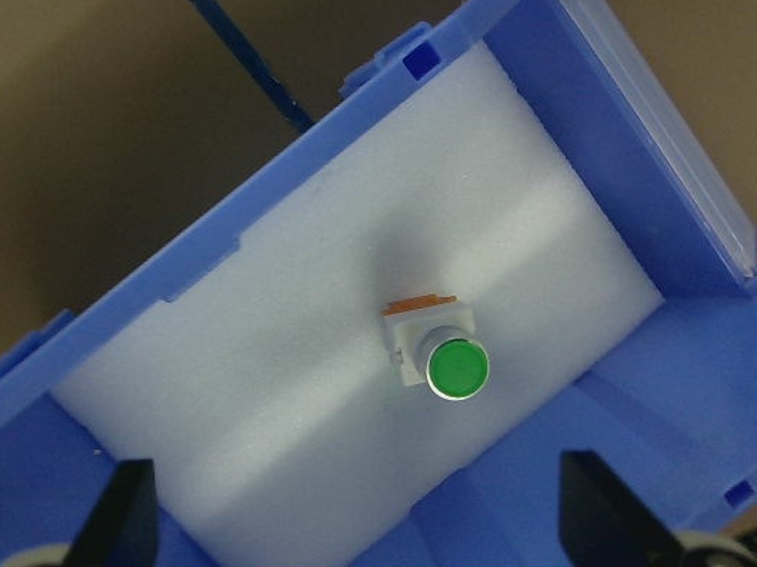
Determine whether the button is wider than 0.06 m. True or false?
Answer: false
